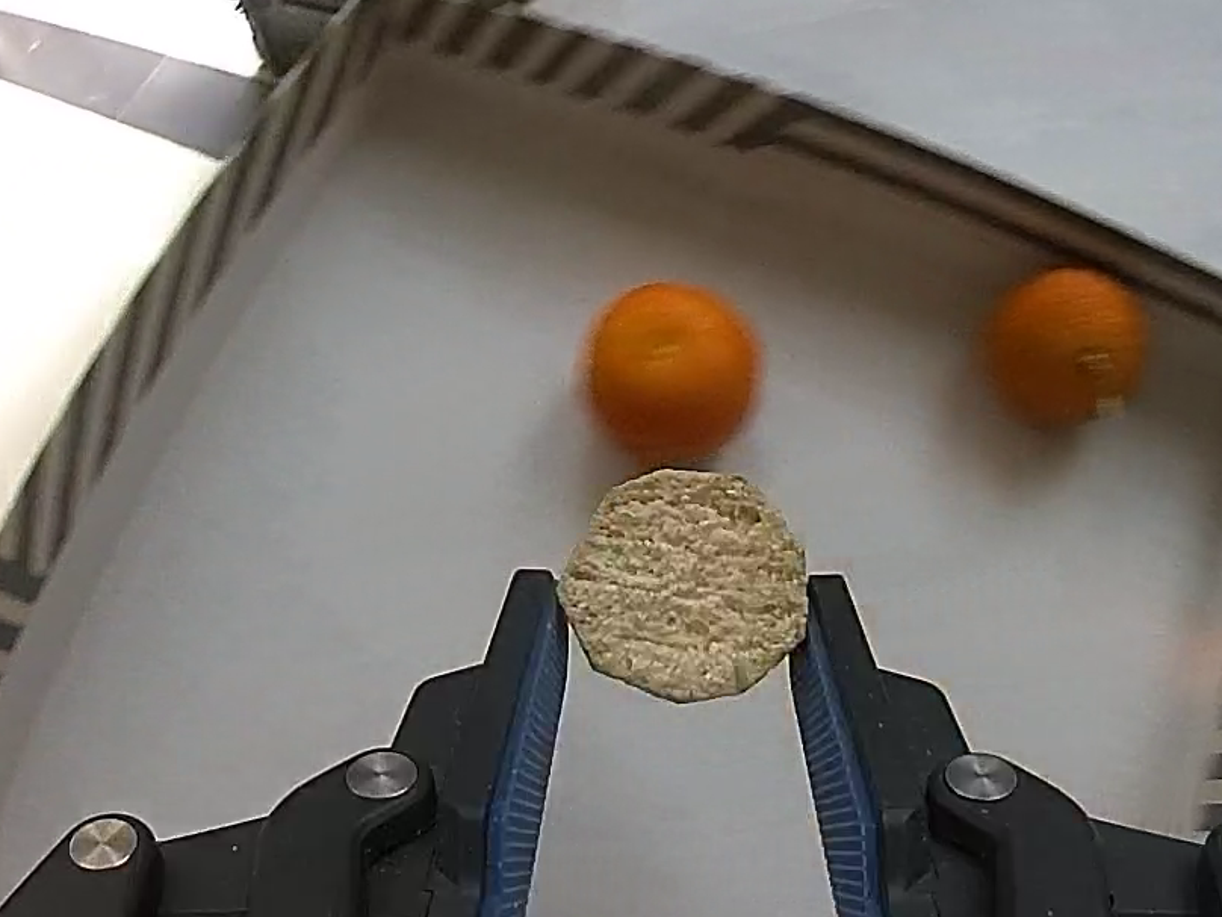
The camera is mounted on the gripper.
The round beige cut chunk @ (681, 586): how wide? Measure in cm. Number only.

3.0

Who's closer to the camera, the round beige cut chunk @ (681, 586) or the striped tray @ (454, 53)?

round beige cut chunk

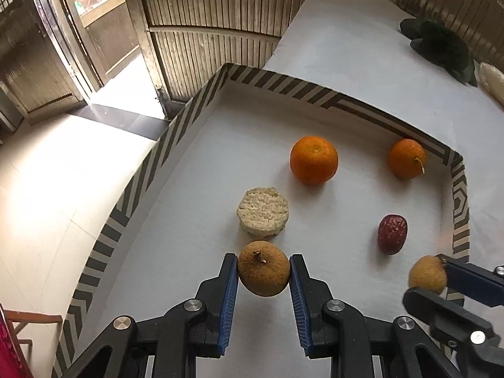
The pale cut chunk @ (264, 209): how wide? Measure in cm. Number only.

3.0

Who's closer to the camera, the brown fruit @ (264, 267) or the pale cut chunk @ (264, 209)?

brown fruit

